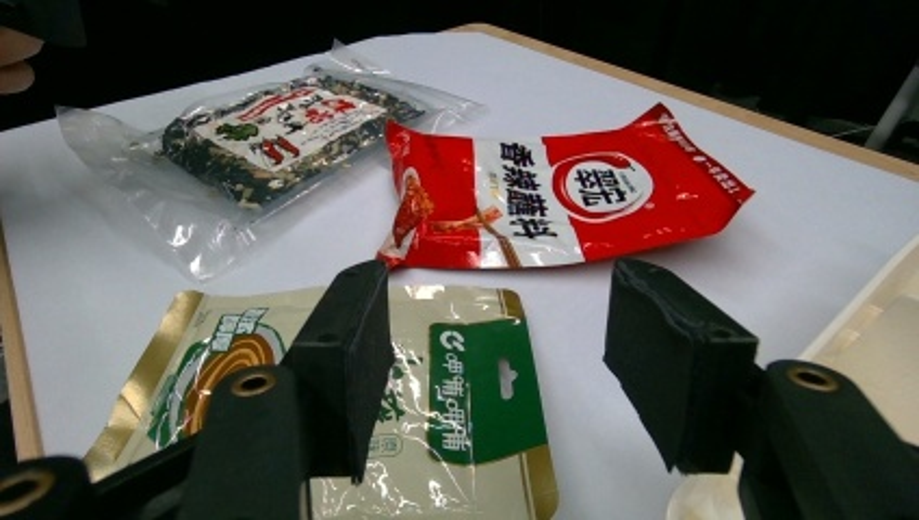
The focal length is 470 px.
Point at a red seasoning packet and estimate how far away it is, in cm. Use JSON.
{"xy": [599, 196], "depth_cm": 30.8}
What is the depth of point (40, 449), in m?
0.20
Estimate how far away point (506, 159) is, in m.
0.34
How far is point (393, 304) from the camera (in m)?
0.25
